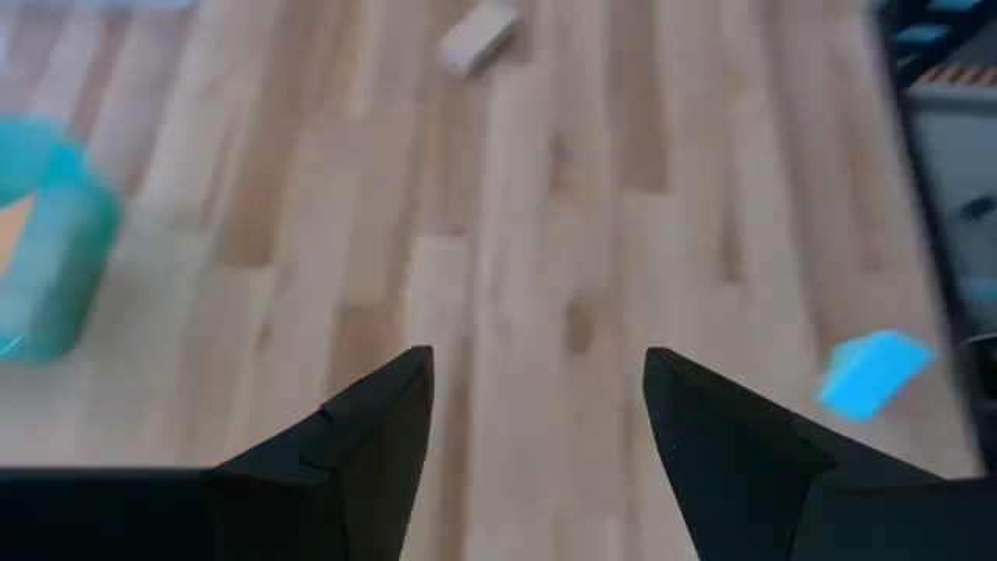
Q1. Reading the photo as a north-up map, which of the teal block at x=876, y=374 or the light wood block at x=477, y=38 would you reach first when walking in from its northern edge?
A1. The light wood block

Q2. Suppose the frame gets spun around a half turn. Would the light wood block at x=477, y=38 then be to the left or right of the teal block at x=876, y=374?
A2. Right

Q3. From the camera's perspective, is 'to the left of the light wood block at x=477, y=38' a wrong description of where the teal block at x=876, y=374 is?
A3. Yes

